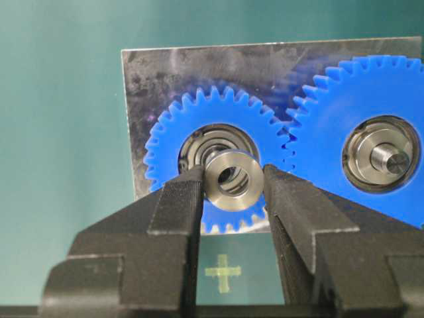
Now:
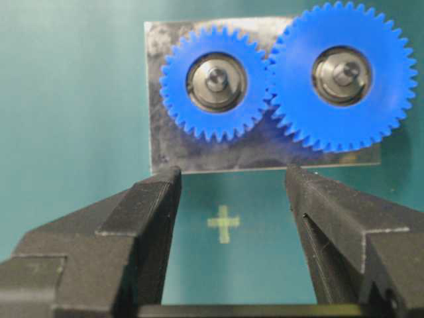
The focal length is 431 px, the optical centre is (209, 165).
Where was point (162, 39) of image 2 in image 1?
[145, 73]
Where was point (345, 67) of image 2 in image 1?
[390, 159]
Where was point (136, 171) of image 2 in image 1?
hidden
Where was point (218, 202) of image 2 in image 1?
[218, 251]
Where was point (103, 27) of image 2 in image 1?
[66, 39]
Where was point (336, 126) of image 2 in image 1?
hidden
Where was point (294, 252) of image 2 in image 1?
hidden
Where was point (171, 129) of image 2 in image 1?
hidden
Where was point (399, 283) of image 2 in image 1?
on the gripper
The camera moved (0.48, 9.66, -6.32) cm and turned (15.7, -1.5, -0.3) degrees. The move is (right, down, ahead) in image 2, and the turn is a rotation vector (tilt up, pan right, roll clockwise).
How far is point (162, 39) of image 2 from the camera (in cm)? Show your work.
In image 1: (145, 73)
Lens distortion: small
Corrected for the turn = (145, 73) rotated by (-15.7, 1.5, 0.3) degrees = (158, 192)
Shift in y = 192 − 39 = 153 px
Pixels from centre = 192 − 165 = 27 px
Depth = (focal length × move down − pixels from centre × move ahead) ÷ shift = (431 × 9.66 − 27 × (-6.32)) ÷ 153 = (4163.46 − (-170.64)) ÷ 153 = 4334.1 ÷ 153 = 28.3 cm
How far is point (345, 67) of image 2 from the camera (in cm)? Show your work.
In image 1: (390, 159)
Lens distortion: small
Corrected for the turn = (390, 159) rotated by (-15.7, 1.5, 0.3) degrees = (410, 281)
Shift in y = 281 − 67 = 214 px
Pixels from centre = 281 − 165 = 116 px
Depth = (focal length × move down − pixels from centre × move ahead) ÷ shift = (431 × 9.66 − 116 × (-6.32)) ÷ 214 = (4163.46 − (-733.12)) ÷ 214 = 4896.58 ÷ 214 = 22.9 cm
